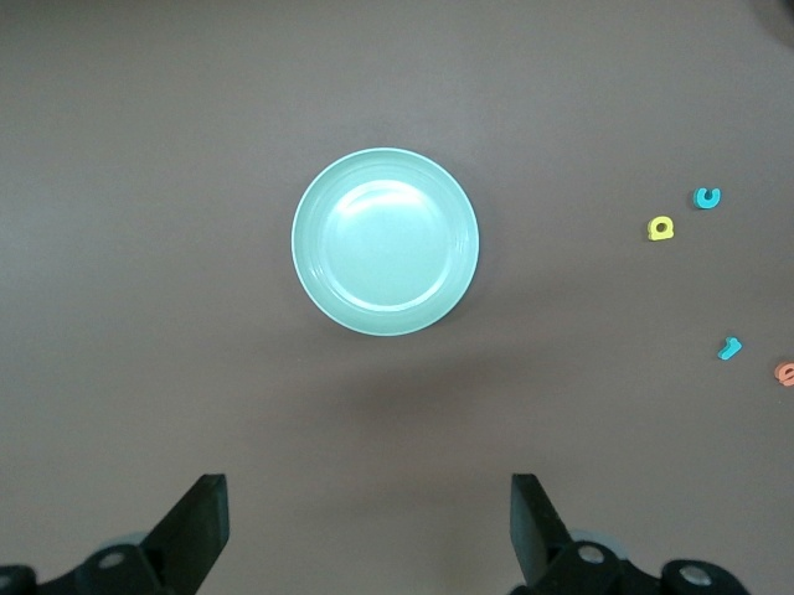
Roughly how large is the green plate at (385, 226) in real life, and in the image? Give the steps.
Actual size ≈ 19.8 cm
Edges: (385, 148), (385, 335)
Size in pixels = 335 - 148 = 187 px
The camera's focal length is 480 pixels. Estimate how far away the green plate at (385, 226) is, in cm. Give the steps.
Distance = focal length * actual size / size in pixels = 480 * 19.8 / 187 = 50.8 cm
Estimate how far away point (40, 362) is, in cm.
56.5
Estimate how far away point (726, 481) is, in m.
0.572
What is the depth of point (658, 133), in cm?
50.4
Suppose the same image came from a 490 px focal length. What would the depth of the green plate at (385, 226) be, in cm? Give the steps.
Distance = focal length * actual size / size in pixels = 490 * 19.8 / 187 = 51.9 cm
